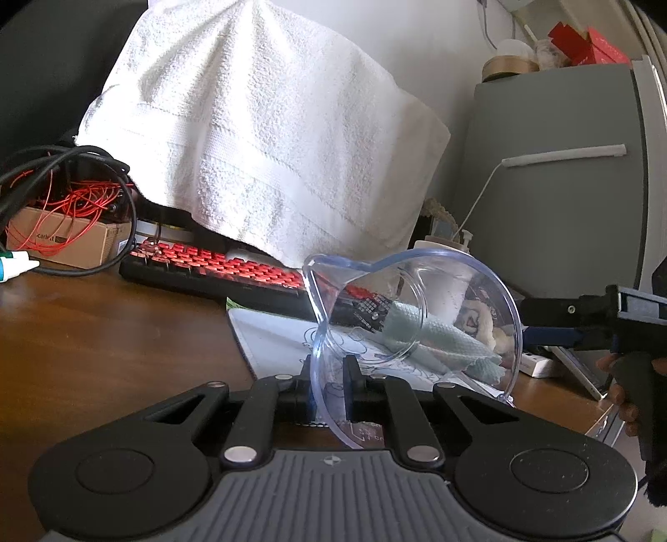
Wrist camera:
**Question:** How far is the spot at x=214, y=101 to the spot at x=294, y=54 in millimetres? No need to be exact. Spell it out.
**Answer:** one hundred fifty-seven millimetres

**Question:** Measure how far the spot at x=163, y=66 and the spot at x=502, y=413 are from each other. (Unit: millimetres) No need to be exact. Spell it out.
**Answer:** four hundred eighty-five millimetres

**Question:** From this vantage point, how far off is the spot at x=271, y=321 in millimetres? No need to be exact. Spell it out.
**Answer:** two hundred seventy-four millimetres

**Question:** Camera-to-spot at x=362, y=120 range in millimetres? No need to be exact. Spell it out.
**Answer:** four hundred seventy-three millimetres

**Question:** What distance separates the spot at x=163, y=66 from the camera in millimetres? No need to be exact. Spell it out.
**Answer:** two hundred eighty-seven millimetres

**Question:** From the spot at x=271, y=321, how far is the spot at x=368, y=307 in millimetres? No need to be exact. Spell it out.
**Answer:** one hundred forty-five millimetres

